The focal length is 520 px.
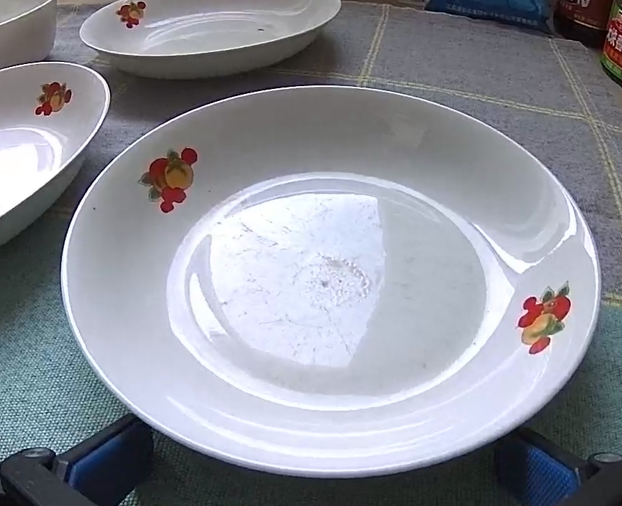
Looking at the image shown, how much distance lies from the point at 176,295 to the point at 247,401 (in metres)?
0.052

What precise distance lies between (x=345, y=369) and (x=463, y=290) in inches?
2.18

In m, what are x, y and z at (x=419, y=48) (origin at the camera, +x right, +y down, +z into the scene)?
(0.079, -0.153, 0.368)

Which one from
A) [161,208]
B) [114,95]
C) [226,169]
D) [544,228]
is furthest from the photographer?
[114,95]

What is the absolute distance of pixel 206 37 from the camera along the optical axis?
1.219 feet

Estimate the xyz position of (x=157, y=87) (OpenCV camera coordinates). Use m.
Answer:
(-0.099, -0.108, 0.321)

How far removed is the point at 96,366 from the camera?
0.127 m

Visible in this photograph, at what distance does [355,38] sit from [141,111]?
0.571ft

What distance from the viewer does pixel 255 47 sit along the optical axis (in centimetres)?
28.4

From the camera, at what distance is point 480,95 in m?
0.316

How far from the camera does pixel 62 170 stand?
19.8cm

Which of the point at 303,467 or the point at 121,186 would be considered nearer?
the point at 303,467

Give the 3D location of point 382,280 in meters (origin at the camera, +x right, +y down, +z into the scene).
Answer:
(0.026, 0.010, 0.192)

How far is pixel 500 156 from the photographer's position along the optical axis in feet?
0.696

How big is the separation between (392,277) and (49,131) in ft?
0.692

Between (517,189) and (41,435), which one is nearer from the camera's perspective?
(41,435)

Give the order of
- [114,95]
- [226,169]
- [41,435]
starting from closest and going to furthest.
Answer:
[41,435], [226,169], [114,95]

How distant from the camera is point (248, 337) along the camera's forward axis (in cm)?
17.3

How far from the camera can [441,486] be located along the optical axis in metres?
0.139

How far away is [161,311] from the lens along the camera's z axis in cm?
17.8

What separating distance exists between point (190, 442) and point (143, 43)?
34.5cm

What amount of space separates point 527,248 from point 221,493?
13.8 cm

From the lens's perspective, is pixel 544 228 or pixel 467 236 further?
pixel 467 236
